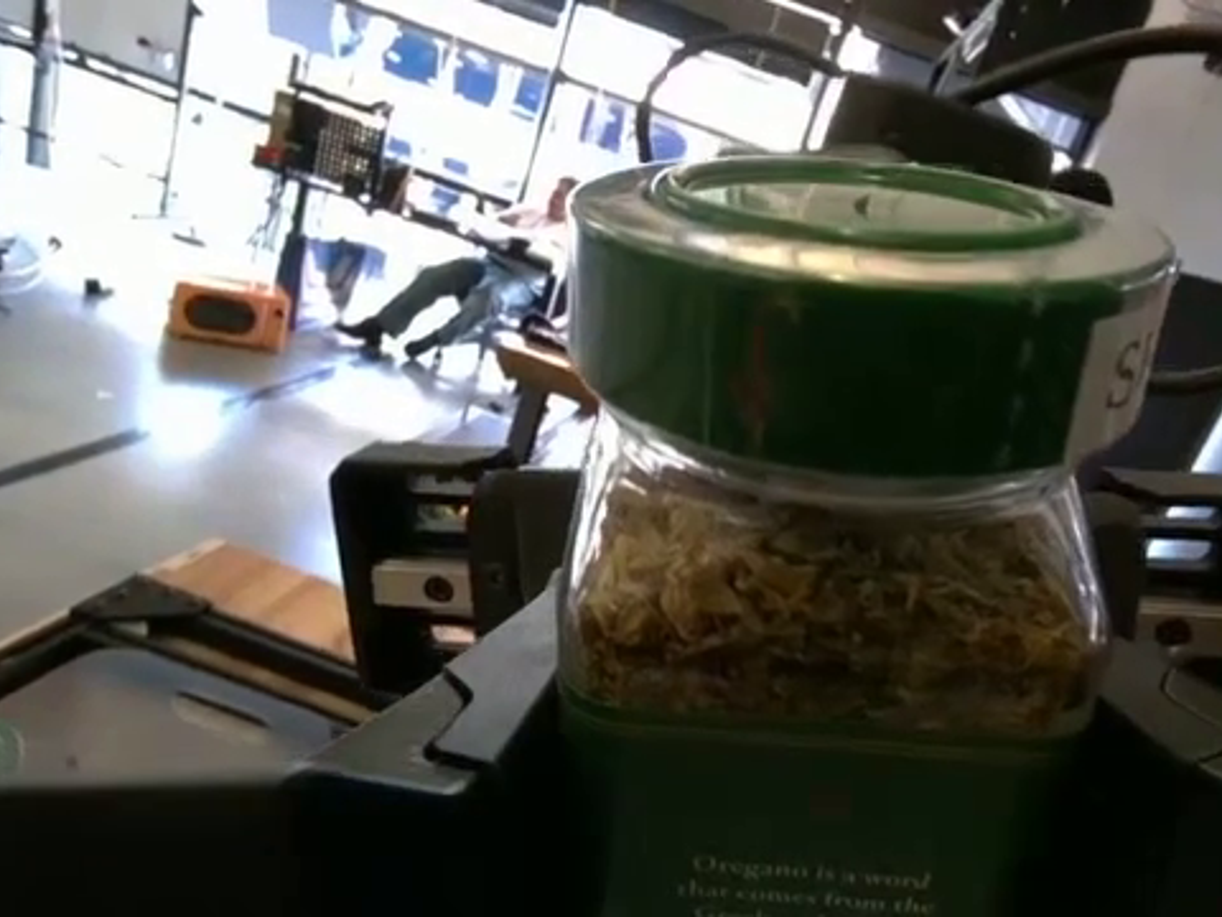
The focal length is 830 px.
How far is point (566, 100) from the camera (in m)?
3.901
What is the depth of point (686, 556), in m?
0.064
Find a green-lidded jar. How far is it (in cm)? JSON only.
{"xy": [866, 327], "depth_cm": 5.4}
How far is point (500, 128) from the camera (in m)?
3.931
